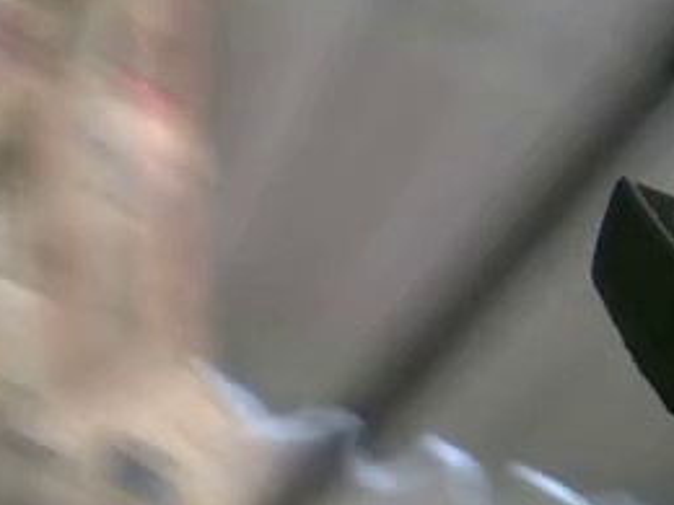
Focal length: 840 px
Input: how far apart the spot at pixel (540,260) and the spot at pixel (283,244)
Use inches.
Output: Around 13.5 inches.
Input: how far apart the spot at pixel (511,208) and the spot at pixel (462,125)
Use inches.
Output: Around 6.0 inches.
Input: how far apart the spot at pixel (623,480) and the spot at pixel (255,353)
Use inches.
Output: Around 29.5 inches.
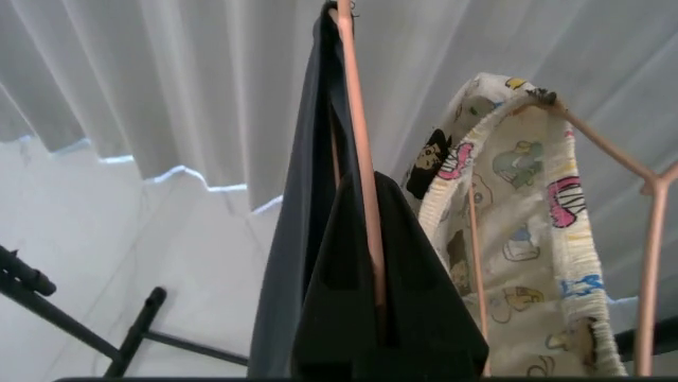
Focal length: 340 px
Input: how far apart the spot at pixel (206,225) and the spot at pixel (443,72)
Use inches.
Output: Around 36.1 inches.
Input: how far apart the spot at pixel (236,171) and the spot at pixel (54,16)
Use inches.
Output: Around 25.3 inches.
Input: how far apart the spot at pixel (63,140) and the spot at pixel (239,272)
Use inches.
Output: Around 32.7 inches.
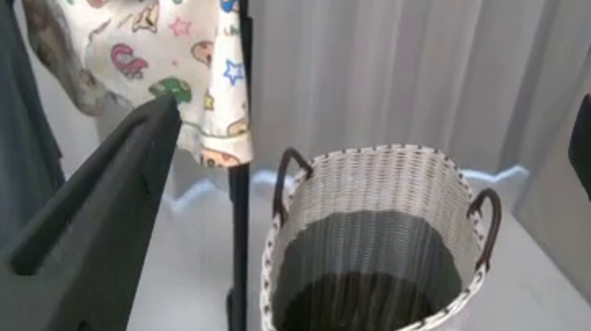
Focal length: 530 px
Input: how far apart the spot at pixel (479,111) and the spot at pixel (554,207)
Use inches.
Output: Around 14.3 inches.
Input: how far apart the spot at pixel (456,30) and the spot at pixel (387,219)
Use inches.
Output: Around 24.8 inches.
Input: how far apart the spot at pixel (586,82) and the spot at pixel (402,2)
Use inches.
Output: Around 21.5 inches.
